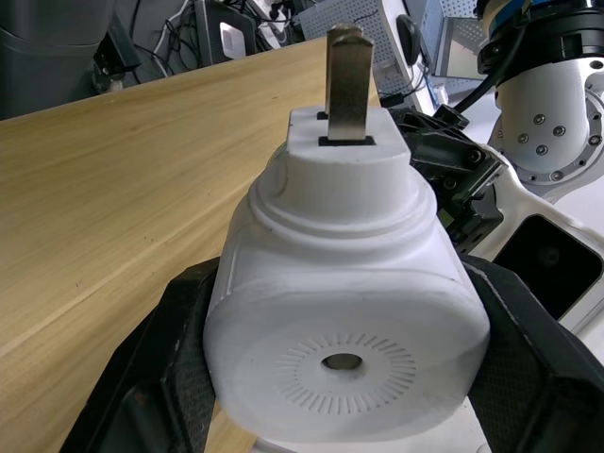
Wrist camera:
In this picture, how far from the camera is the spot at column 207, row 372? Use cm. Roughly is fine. 7 centimeters
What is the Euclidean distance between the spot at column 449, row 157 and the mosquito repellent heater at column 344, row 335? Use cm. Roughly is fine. 10 centimeters
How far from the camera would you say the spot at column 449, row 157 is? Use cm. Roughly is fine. 14 centimeters
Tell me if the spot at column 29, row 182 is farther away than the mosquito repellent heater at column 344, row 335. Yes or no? yes
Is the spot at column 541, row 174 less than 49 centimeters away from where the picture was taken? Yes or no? yes
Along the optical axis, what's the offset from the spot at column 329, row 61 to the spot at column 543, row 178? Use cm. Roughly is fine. 14 centimeters
